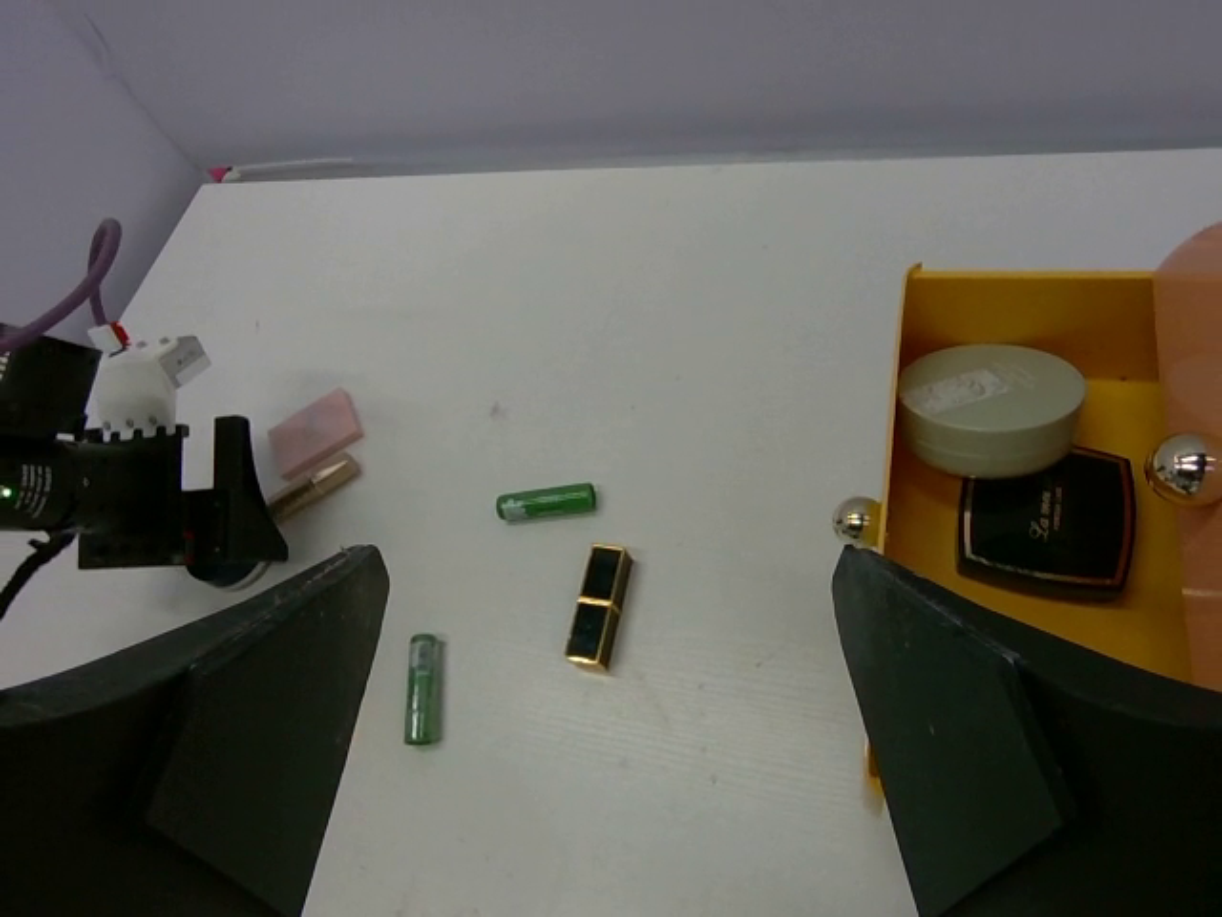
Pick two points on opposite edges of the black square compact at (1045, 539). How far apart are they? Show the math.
Real size ~ 5.3 cm
Opposite edges: (1042, 586), (1051, 466)
Apparent size = sqrt((1051 - 1042)**2 + (586 - 466)**2) = 120 px
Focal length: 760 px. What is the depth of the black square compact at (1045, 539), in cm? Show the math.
Distance from the camera = focal length * real size / apparent size = 760 * 5.3 / 120 = 33.6 cm
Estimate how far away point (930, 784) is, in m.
0.103
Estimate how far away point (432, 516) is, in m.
0.549
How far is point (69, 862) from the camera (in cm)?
6.6
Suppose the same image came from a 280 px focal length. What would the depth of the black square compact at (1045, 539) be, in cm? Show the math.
Distance from the camera = focal length * real size / apparent size = 280 * 5.3 / 120 = 12.4 cm
